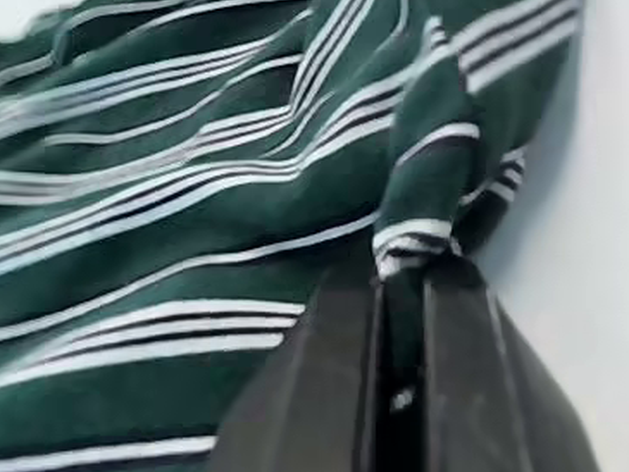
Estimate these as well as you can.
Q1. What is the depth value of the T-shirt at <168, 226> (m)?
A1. 0.144 metres

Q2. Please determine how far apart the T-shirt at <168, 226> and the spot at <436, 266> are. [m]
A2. 0.086 metres

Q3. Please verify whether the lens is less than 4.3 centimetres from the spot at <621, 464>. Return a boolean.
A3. False

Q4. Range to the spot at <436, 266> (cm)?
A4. 7.9 centimetres

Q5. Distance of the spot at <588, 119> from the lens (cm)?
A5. 11.0 centimetres

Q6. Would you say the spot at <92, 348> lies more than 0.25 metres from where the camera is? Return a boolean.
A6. False

